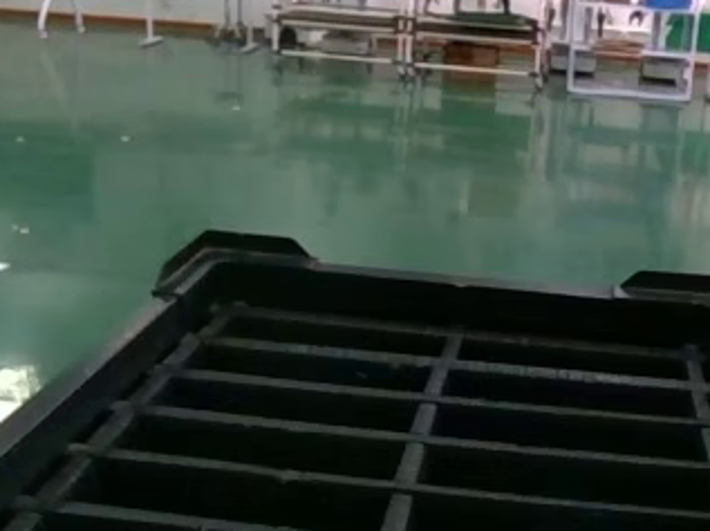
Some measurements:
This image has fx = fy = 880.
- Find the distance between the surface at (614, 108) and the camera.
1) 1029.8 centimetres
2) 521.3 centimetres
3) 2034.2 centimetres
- 2
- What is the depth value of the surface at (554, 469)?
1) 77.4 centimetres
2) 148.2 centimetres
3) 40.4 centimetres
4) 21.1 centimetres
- 3
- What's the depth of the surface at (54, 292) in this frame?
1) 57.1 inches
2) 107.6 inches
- 2
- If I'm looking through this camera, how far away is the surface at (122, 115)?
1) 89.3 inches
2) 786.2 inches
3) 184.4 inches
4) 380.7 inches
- 3
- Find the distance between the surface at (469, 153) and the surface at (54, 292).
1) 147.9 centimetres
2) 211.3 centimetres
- 2
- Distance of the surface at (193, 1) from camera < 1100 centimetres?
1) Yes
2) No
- 1
